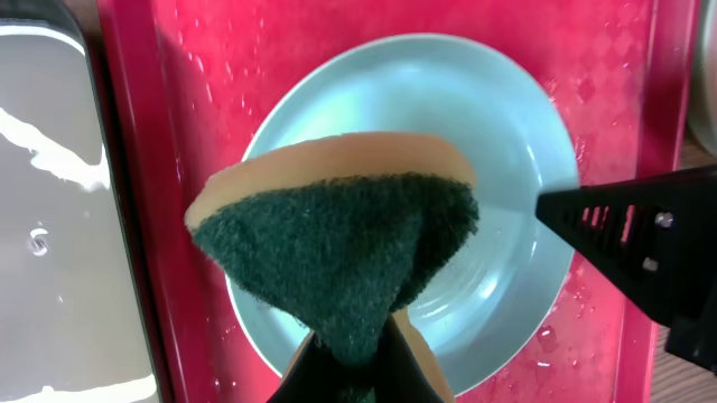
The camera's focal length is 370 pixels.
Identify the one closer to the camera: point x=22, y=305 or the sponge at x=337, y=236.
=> the sponge at x=337, y=236
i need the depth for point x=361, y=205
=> 2.5 inches
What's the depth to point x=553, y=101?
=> 8.2 inches
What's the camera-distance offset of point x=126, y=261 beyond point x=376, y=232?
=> 3.6 inches
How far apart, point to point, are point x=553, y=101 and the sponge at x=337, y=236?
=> 7.7 inches
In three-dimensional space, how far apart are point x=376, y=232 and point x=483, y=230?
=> 6.2 inches
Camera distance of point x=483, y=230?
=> 8.1 inches
